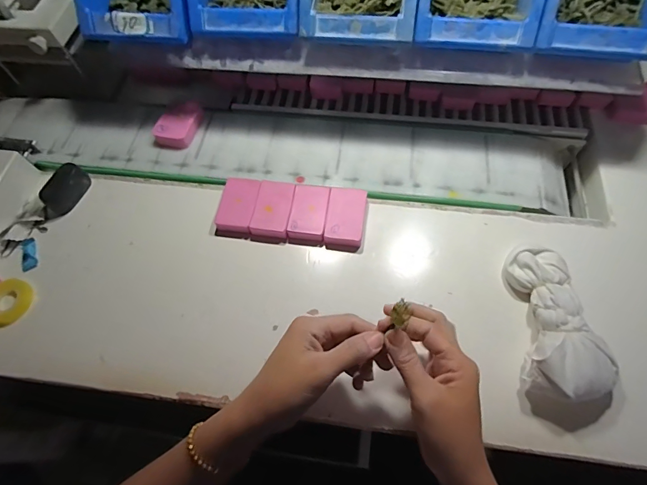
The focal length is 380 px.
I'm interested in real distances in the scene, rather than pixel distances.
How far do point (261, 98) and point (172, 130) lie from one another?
14.2 cm

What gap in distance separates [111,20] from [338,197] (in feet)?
1.05

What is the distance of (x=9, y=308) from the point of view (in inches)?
17.51

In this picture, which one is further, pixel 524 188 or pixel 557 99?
pixel 557 99

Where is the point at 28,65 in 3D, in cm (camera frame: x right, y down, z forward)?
(-44.1, -26.5, 58.4)

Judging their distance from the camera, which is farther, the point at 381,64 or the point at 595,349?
the point at 381,64

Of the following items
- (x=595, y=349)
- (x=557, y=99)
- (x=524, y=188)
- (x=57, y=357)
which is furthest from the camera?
(x=557, y=99)

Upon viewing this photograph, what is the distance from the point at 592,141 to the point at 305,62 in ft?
1.31

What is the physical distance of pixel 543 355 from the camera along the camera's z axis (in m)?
0.35

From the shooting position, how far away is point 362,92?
56.4 centimetres

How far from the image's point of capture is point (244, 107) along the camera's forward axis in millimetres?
571

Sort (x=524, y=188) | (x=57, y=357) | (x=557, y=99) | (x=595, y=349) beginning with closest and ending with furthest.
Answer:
(x=595, y=349) → (x=57, y=357) → (x=524, y=188) → (x=557, y=99)

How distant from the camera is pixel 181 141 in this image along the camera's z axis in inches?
20.31

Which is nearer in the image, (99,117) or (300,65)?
(300,65)

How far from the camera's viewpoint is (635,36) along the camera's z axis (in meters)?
0.38

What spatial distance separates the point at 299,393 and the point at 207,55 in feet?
1.30

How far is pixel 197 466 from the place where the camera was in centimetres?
30.1

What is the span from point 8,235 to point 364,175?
444 millimetres

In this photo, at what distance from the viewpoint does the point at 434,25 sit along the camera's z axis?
39.8cm

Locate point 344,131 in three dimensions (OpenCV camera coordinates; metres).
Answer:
(0.030, -0.153, 0.529)

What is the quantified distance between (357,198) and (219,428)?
285mm

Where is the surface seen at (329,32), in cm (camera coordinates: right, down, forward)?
(0.7, -22.7, 41.3)

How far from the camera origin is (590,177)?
0.50 meters
